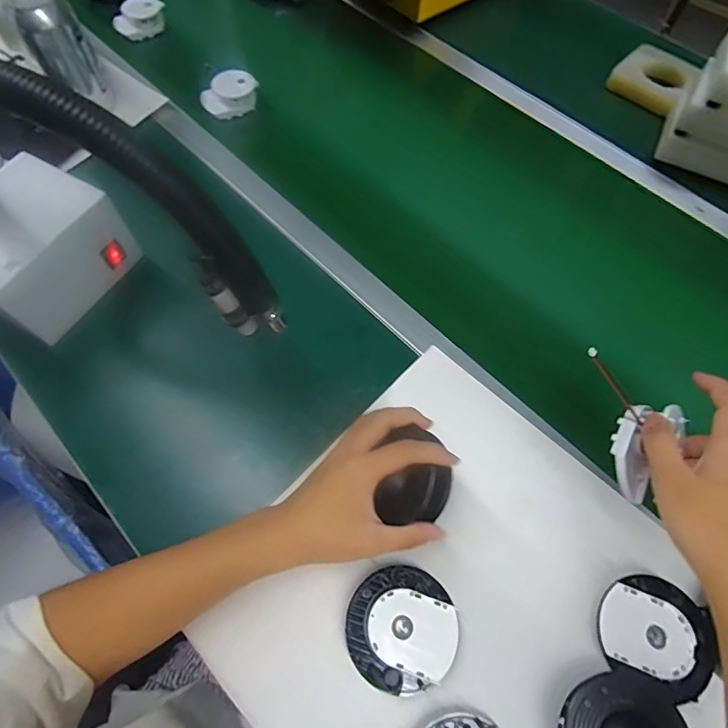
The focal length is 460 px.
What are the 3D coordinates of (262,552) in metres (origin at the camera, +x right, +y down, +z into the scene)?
(-0.078, 0.144, 0.353)

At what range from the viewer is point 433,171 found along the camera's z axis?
0.896 meters

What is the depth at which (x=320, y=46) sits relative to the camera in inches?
34.77

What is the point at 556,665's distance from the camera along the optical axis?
40.7 cm

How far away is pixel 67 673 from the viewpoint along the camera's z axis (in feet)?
1.104

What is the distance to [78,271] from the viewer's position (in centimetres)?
51.7

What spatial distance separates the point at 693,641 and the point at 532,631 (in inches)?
5.10

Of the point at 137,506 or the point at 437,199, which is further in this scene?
the point at 437,199

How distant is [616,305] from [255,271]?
0.801 m

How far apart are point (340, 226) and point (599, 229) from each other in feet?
1.628

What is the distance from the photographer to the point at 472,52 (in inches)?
33.17

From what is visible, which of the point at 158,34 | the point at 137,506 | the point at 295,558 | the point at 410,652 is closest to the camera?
the point at 295,558

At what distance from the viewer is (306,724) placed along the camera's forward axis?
393 mm

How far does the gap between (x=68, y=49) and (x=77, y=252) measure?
341 mm

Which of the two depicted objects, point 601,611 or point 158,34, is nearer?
point 601,611

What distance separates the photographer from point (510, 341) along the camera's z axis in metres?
0.964

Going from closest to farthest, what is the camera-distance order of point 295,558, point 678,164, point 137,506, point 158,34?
point 295,558
point 137,506
point 678,164
point 158,34

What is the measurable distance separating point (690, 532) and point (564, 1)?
914 millimetres

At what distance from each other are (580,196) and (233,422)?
2.544 ft

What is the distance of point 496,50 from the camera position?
84.3 cm

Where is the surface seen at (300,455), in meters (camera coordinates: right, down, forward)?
(-0.069, 0.098, 0.496)

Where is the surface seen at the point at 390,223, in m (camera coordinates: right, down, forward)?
(0.052, -0.276, 0.912)

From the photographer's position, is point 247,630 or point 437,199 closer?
point 247,630
